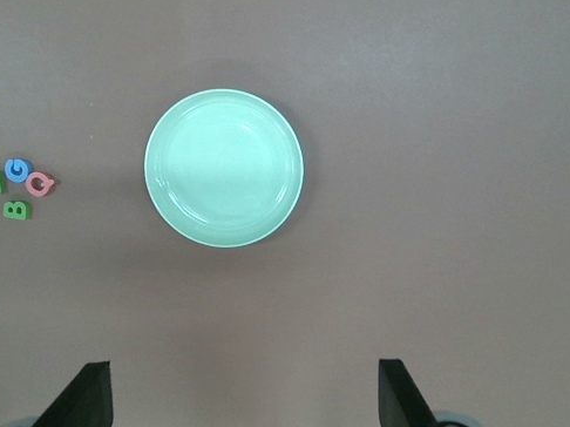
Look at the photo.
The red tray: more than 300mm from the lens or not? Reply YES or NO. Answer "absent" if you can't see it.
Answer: absent
